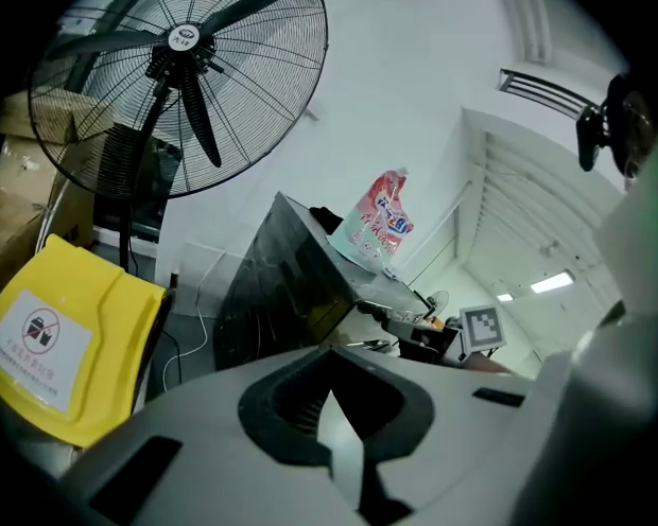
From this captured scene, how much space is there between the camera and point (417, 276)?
11.054 feet

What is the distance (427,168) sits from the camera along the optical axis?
1133mm

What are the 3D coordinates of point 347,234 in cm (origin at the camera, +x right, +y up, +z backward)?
(3.9, 5.9, -33.3)

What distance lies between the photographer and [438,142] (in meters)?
0.988

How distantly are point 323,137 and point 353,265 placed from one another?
2.355 ft

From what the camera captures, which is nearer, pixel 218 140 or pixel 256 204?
pixel 218 140

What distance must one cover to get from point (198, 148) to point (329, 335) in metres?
0.657

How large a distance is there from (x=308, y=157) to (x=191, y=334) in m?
1.121

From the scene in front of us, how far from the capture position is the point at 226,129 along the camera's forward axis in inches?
13.25

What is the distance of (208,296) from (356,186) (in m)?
1.073

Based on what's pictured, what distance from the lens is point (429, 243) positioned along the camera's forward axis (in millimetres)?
2534

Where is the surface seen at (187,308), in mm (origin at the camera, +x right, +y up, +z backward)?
(-780, -246, -690)

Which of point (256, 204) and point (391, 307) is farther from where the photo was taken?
point (256, 204)

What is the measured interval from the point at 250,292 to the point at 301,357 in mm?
430

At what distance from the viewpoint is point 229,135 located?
0.352 metres

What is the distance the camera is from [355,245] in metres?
0.329

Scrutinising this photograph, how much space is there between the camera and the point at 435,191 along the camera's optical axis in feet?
4.639

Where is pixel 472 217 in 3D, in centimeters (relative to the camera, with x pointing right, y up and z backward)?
(266.8, 85.1, -235.2)

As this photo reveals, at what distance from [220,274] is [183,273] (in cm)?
17.7

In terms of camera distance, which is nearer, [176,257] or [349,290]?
[349,290]

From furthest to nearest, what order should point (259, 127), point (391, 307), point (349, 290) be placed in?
1. point (259, 127)
2. point (391, 307)
3. point (349, 290)

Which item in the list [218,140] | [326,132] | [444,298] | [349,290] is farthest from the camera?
[444,298]

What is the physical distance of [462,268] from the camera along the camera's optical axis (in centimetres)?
405.4
